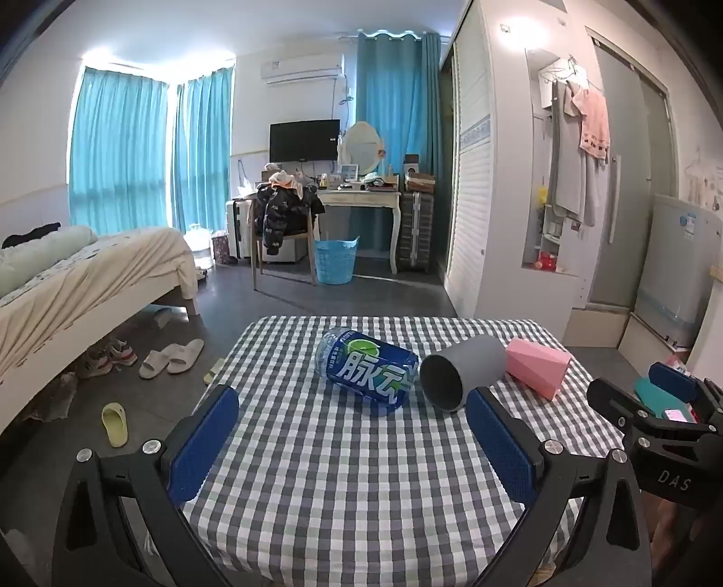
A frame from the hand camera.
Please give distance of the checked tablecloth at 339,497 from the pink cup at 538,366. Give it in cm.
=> About 29.1 cm apart.
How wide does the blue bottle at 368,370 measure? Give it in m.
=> Maybe 0.065 m.
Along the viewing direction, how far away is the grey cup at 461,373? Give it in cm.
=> That's 27.0 cm.
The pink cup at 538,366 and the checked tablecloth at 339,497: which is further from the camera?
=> Probably the pink cup.
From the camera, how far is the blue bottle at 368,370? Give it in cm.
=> The camera is 29.5 cm from the blue bottle at 368,370.
